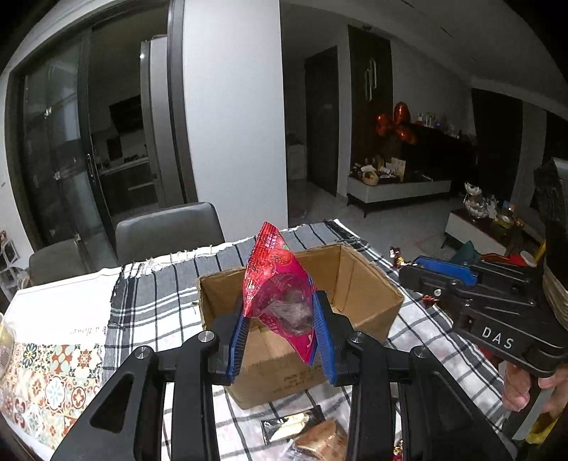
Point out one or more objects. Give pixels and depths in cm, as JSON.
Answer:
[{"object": "open cardboard box", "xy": [361, 283], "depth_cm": 31.7}, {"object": "red packet", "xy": [280, 283], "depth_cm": 10.6}, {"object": "grey chair", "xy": [166, 227], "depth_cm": 62.2}]

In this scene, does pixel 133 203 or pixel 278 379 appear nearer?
pixel 278 379

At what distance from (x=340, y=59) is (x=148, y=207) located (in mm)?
3257

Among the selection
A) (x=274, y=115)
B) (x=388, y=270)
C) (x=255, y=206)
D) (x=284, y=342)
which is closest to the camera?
(x=284, y=342)

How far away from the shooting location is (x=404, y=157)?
234.9 cm

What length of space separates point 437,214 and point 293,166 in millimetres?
2347

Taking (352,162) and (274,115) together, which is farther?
(352,162)

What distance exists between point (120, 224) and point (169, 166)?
816 millimetres

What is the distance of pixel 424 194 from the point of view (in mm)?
2521

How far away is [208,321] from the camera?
0.760 feet

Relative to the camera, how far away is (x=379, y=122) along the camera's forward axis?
6.923 ft

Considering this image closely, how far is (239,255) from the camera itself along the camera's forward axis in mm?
584

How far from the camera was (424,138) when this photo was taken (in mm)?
2308

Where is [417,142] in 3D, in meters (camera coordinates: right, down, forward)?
(1.841, -1.335, 2.307)

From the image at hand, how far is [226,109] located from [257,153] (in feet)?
1.14

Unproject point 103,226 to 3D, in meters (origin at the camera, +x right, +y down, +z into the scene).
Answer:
(-1.286, -0.109, 1.194)

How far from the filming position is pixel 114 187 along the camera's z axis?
251.2 cm

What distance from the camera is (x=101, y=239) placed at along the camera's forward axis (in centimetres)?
122.6
